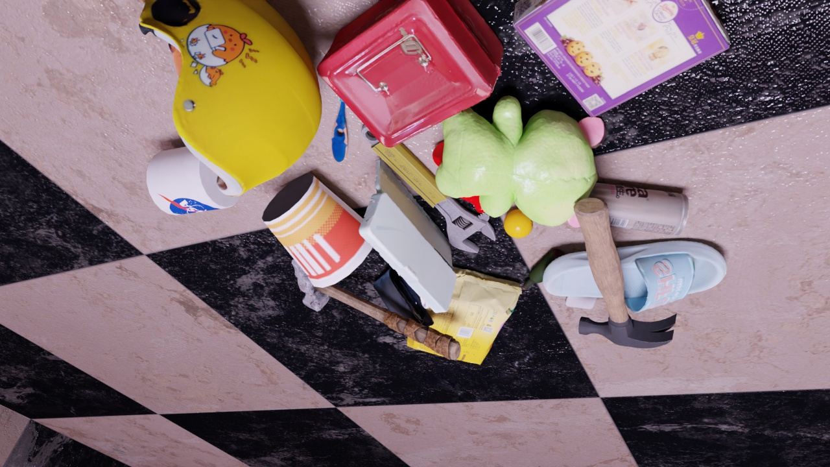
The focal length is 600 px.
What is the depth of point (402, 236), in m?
0.785
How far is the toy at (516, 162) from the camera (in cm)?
68.0
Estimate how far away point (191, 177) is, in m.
0.791
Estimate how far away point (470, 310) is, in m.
0.984
